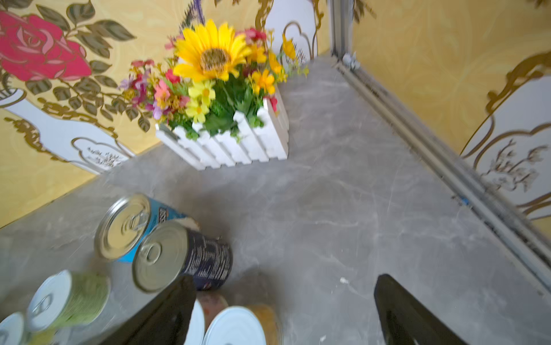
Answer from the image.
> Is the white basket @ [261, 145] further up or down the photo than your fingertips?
In the photo, the white basket @ [261, 145] appears further up.
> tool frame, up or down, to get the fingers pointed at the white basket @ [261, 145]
Go down.
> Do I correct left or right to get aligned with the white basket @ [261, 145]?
My answer: left.
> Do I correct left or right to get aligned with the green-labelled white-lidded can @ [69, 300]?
My answer: left.
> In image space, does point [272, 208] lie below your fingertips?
No.
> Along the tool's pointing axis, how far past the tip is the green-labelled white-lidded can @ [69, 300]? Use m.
I'd say 0.120 meters.
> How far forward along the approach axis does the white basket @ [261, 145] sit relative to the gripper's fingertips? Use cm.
27.4 centimeters forward.
